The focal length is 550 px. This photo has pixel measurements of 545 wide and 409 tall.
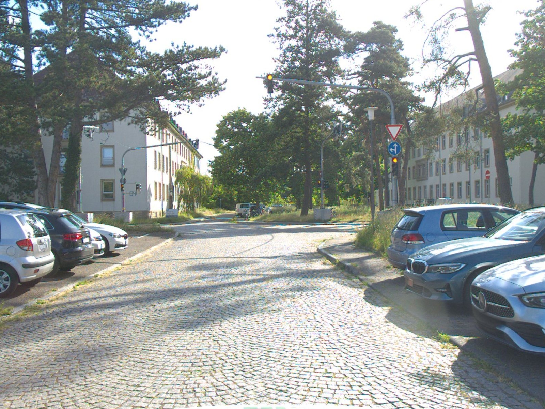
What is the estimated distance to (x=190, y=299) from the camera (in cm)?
920

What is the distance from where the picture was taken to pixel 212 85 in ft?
94.4

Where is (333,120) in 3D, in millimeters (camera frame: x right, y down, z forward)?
(5300, -7019, 48140)

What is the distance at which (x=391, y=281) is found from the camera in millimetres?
11460

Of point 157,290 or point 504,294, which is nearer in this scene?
point 504,294

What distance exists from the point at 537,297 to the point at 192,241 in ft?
66.7

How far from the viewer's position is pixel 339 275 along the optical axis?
12.7 m

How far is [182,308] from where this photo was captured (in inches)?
327

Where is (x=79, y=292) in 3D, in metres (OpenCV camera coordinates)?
(-3.87, 1.69, 10.95)

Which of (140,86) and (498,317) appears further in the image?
(140,86)

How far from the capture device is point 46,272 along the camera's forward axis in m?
10.1

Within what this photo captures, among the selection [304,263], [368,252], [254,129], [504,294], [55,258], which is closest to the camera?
[504,294]

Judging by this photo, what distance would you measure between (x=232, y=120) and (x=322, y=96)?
21.5 metres

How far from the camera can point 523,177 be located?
59915mm

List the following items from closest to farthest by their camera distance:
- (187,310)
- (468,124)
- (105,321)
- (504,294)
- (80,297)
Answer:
(504,294) → (105,321) → (187,310) → (80,297) → (468,124)

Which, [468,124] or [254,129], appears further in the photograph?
[254,129]

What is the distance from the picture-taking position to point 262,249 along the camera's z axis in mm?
19742

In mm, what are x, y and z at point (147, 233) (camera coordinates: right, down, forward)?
(-6844, 1502, 29870)

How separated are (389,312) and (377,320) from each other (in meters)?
0.80

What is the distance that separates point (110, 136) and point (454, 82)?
40226mm

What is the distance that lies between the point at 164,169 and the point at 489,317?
217 ft

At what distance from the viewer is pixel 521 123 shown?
35856 mm

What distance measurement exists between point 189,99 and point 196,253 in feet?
49.6
